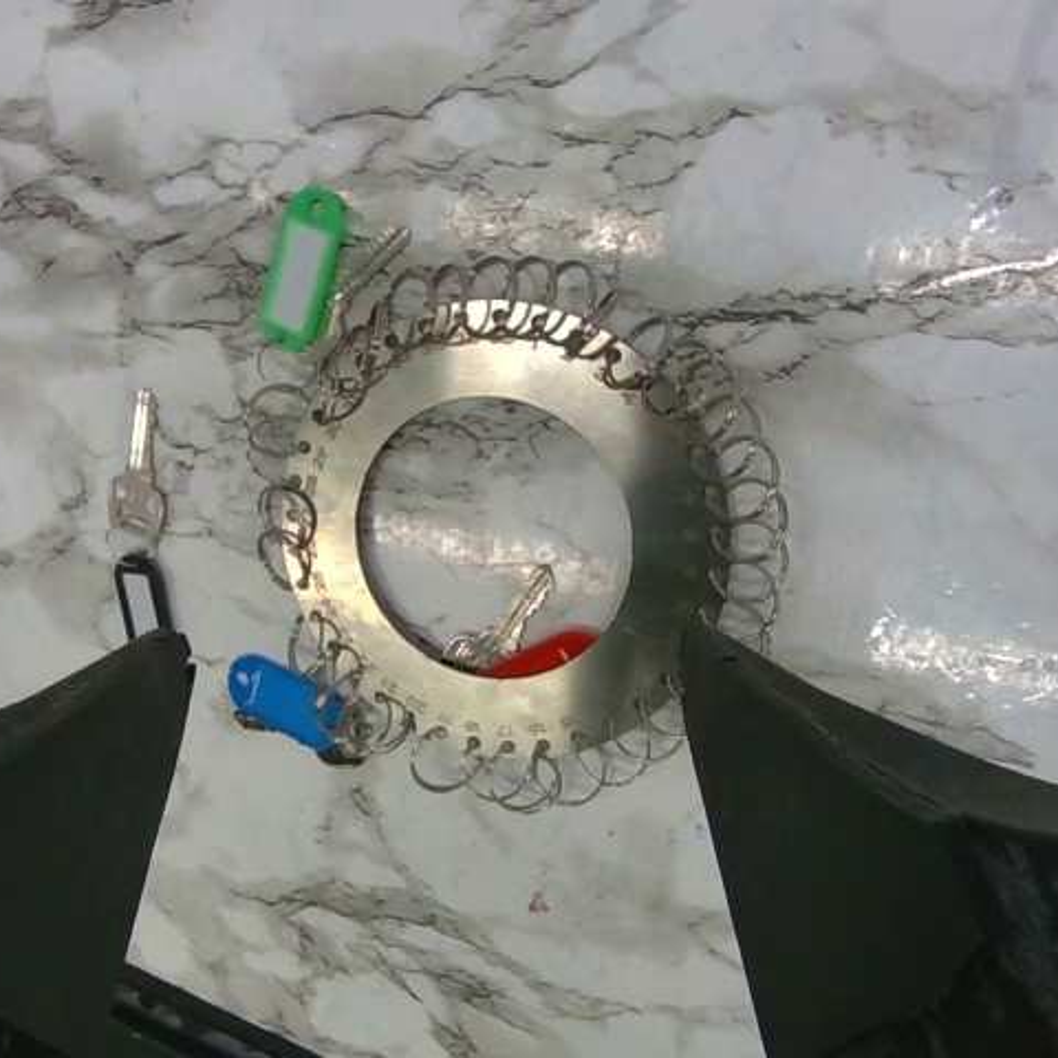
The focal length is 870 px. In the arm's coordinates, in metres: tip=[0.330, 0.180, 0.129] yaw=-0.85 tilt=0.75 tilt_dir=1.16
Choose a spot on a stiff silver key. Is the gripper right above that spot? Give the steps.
Stiff silver key: pixel (133, 505)
Where the gripper would land: (586, 524)
Offset right in the picture ~ -0.164 m
Offset up in the picture ~ -0.002 m
Picture right, in the arm's axes = (cos(yaw), sin(yaw)) = (cos(-0.85), sin(-0.85)) = (0.660, -0.751)
Picture up, in the arm's axes = (-sin(yaw), cos(yaw)) = (0.751, 0.660)
Move = offset right * picture right + offset up * picture up = -0.164 * (0.660, -0.751) + (-0.002) * (0.751, 0.660) = (-0.110, 0.122) m
Goal = tip + move = (0.330, 0.180) + (-0.110, 0.122) = (0.220, 0.302) m
Distance to move = sqrt((-0.110)**2 + 0.122**2) = 0.164 m
Lined up (within 0.02 m)? 0.164 >= 0.02, so no
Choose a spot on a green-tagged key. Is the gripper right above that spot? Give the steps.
Green-tagged key: pixel (314, 219)
Where the gripper would land: (586, 524)
Offset right in the picture ~ -0.082 m
Offset up in the picture ~ 0.090 m
Picture right, in the arm's axes = (cos(yaw), sin(yaw)) = (cos(-0.85), sin(-0.85)) = (0.660, -0.751)
Picture up, in the arm's axes = (-sin(yaw), cos(yaw)) = (0.751, 0.660)
Move = offset right * picture right + offset up * picture up = -0.082 * (0.660, -0.751) + 0.090 * (0.751, 0.660) = (0.013, 0.121) m
Goal = tip + move = (0.330, 0.180) + (0.013, 0.121) = (0.343, 0.301) m
Distance to move = sqrt(0.013**2 + 0.121**2) = 0.122 m
Lined up (within 0.02 m)? 0.122 >= 0.02, so no
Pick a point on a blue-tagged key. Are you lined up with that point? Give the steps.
Blue-tagged key: pixel (270, 695)
Where the gripper would land: (586, 524)
Offset right in the picture ~ -0.111 m
Offset up in the picture ~ -0.067 m
Picture right, in the arm's axes = (cos(yaw), sin(yaw)) = (cos(-0.85), sin(-0.85)) = (0.660, -0.751)
Picture up, in the arm's axes = (-sin(yaw), cos(yaw)) = (0.751, 0.660)
Move = offset right * picture right + offset up * picture up = -0.111 * (0.660, -0.751) + (-0.067) * (0.751, 0.660) = (-0.124, 0.039) m
Goal = tip + move = (0.330, 0.180) + (-0.124, 0.039) = (0.206, 0.219) m
Distance to move = sqrt((-0.124)**2 + 0.039**2) = 0.130 m
Lined up (within 0.02 m)? 0.130 >= 0.02, so no
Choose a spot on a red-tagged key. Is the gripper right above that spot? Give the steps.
Red-tagged key: pixel (569, 644)
Where the gripper would land: (586, 524)
Offset right in the picture ~ -0.004 m
Offset up in the picture ~ -0.036 m
Picture right, in the arm's axes = (cos(yaw), sin(yaw)) = (cos(-0.85), sin(-0.85)) = (0.660, -0.751)
Picture up, in the arm's axes = (-sin(yaw), cos(yaw)) = (0.751, 0.660)
Move = offset right * picture right + offset up * picture up = -0.004 * (0.660, -0.751) + (-0.036) * (0.751, 0.660) = (-0.030, -0.021) m
Goal = tip + move = (0.330, 0.180) + (-0.030, -0.021) = (0.300, 0.159) m
Distance to move = sqrt((-0.030)**2 + (-0.021)**2) = 0.037 m
Lined up (within 0.02 m)? 0.037 >= 0.02, so no
